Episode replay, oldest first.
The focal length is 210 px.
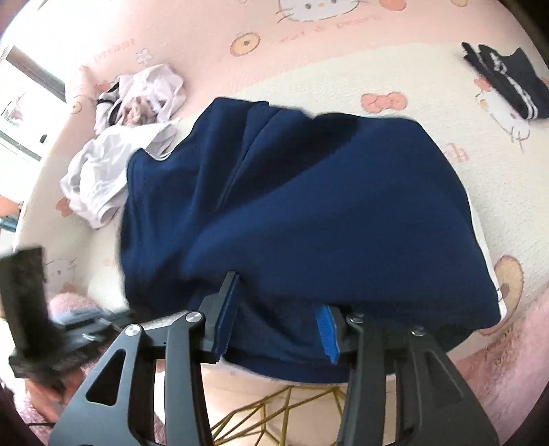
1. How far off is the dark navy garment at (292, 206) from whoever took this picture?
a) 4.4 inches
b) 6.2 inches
a
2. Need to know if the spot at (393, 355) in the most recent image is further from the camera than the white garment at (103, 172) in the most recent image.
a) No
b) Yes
a
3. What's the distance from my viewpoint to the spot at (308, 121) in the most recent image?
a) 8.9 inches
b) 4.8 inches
b
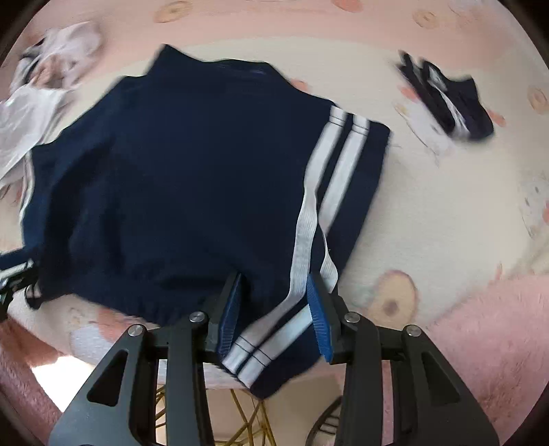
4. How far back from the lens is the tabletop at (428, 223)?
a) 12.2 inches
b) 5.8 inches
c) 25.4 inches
b
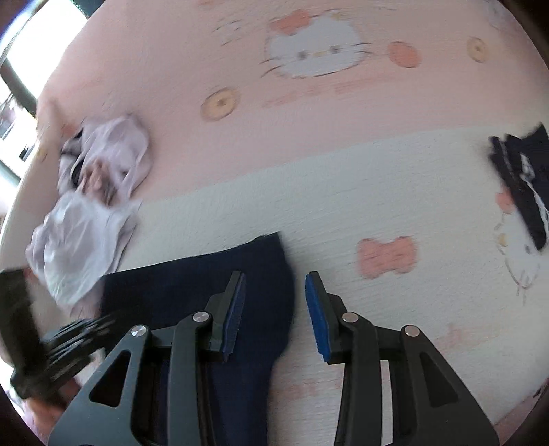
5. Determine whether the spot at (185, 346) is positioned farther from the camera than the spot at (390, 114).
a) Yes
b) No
b
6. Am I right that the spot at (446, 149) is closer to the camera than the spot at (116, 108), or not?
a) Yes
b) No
a
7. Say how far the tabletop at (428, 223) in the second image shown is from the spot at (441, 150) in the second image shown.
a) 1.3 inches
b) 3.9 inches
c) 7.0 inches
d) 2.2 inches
b
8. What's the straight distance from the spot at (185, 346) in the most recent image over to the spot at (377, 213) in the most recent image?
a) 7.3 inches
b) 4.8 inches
a
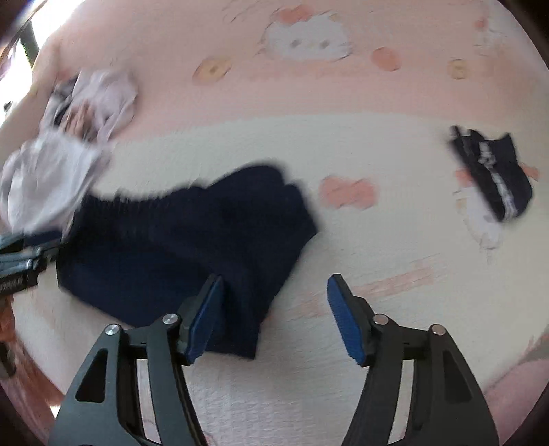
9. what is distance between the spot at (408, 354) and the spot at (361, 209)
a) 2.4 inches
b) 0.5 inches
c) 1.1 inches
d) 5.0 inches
d
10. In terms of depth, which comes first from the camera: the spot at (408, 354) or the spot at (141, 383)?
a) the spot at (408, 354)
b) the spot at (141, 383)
a
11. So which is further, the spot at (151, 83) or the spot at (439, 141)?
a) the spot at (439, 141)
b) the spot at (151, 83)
b
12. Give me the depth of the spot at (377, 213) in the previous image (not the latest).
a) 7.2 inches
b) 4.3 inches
a
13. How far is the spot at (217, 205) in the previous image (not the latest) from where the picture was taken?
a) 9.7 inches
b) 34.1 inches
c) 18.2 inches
a
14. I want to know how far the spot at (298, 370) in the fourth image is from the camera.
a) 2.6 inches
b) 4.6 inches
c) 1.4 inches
b
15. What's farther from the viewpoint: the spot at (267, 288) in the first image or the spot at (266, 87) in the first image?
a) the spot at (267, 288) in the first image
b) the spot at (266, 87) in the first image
b
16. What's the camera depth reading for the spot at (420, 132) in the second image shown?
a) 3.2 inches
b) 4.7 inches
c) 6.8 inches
c
